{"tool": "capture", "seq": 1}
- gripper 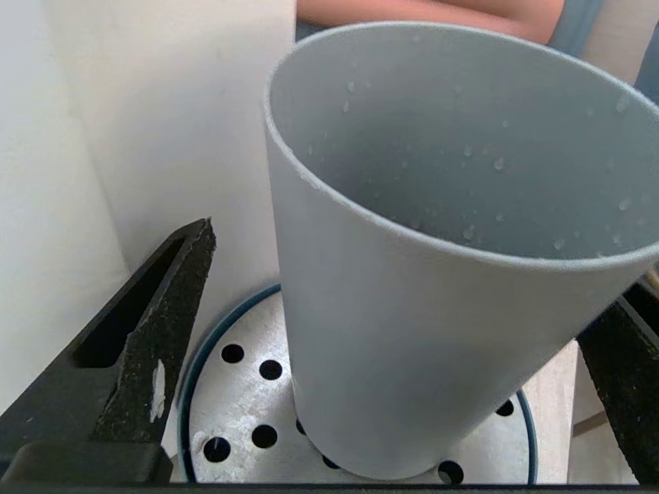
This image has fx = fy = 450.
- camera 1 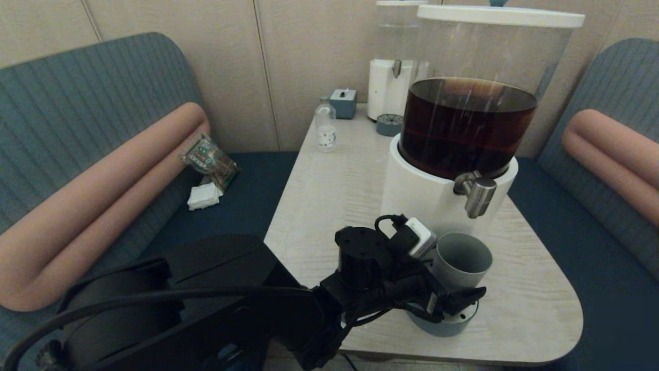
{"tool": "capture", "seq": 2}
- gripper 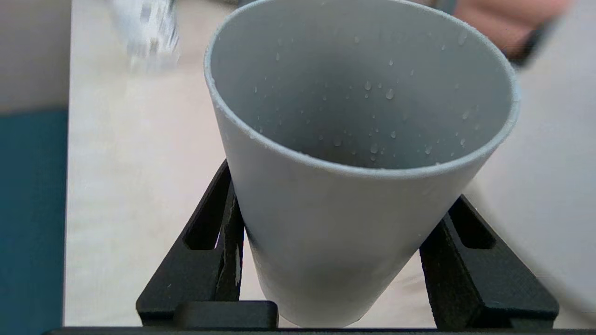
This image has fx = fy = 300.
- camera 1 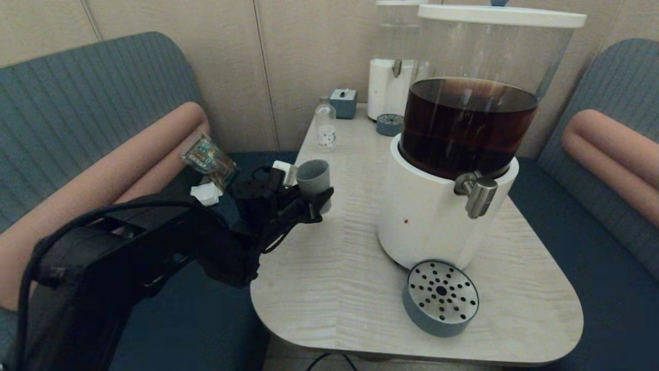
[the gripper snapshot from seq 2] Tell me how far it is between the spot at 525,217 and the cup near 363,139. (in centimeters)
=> Straight line: 16.7 cm.
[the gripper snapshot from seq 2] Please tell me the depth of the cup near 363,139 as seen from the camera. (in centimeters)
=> Around 11.9 cm.
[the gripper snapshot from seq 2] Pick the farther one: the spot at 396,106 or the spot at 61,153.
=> The spot at 61,153 is farther.
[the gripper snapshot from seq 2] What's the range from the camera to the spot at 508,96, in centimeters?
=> It's 6.5 cm away.
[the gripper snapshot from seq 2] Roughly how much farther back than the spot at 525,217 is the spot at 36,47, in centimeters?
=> My estimate is 53.3 cm.
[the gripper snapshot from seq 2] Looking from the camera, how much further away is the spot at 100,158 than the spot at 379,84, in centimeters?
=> It's 15.8 cm deeper.
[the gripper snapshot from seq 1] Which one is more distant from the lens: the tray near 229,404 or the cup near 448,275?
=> The more distant is the tray.
